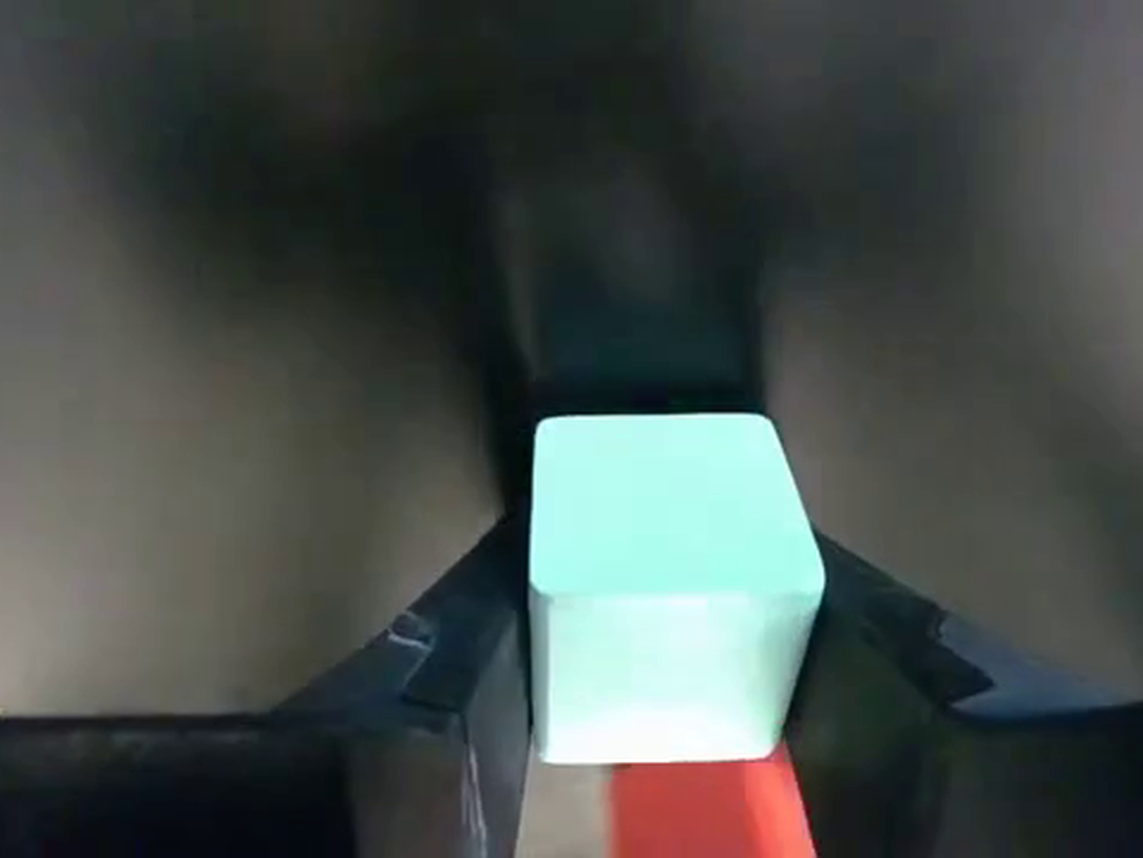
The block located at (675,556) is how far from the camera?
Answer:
8 cm.
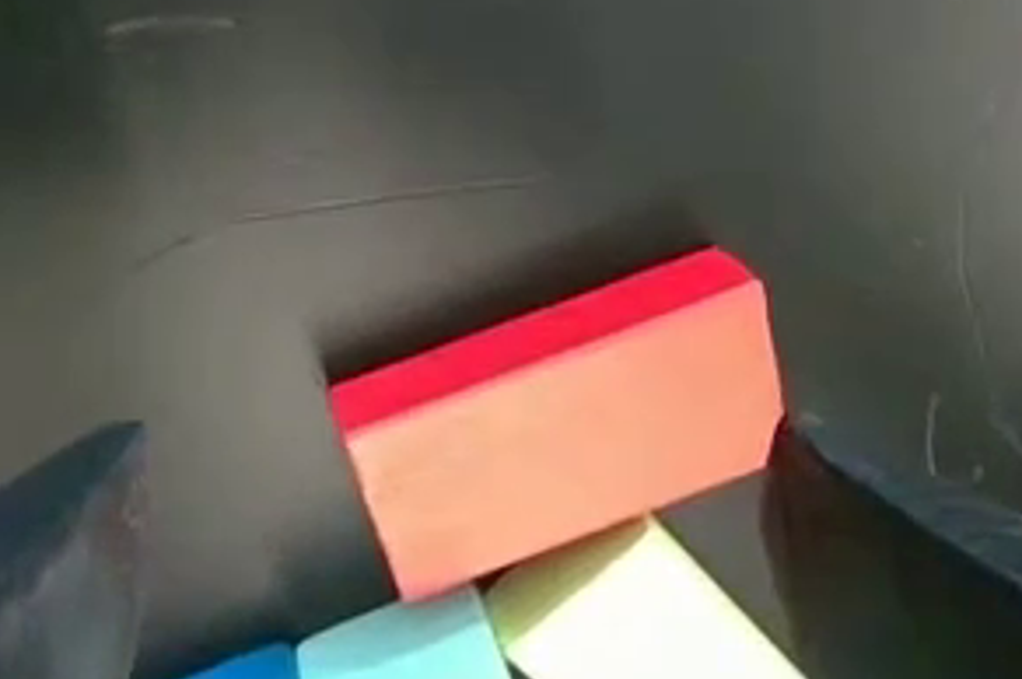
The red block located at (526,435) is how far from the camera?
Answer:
16 cm.
